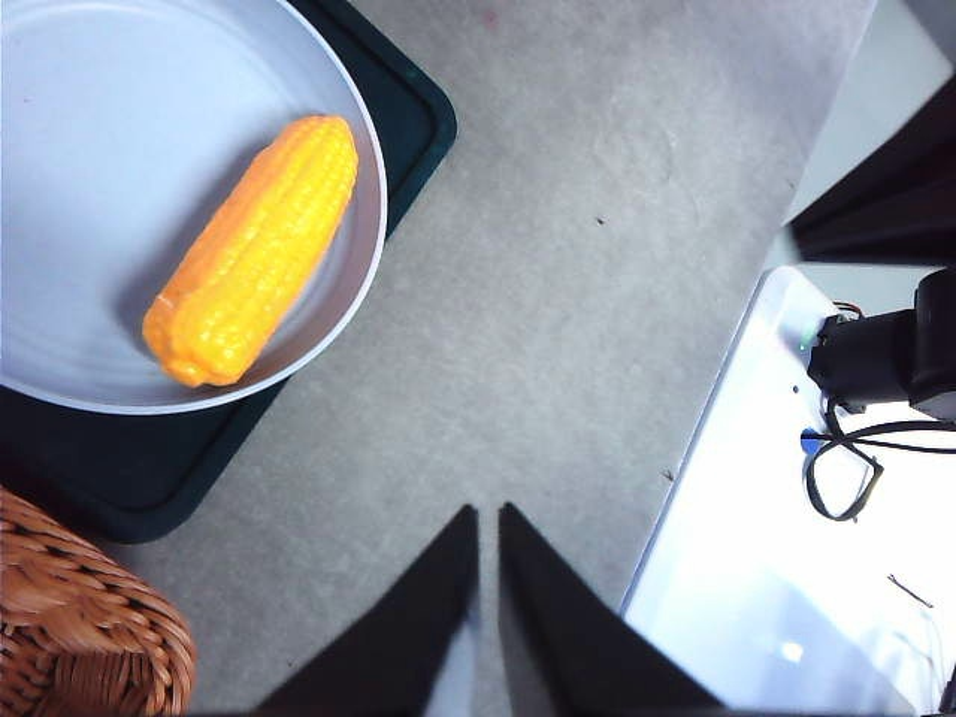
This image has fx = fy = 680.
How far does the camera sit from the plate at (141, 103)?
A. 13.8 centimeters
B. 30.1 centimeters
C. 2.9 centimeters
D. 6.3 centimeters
B. 30.1 centimeters
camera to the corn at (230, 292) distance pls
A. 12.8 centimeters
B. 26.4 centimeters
B. 26.4 centimeters
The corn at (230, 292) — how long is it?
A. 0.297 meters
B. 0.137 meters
B. 0.137 meters
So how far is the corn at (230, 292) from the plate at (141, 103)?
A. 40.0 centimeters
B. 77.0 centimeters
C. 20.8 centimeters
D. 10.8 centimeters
D. 10.8 centimeters
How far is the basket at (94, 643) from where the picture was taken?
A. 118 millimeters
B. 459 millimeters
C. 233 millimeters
C. 233 millimeters
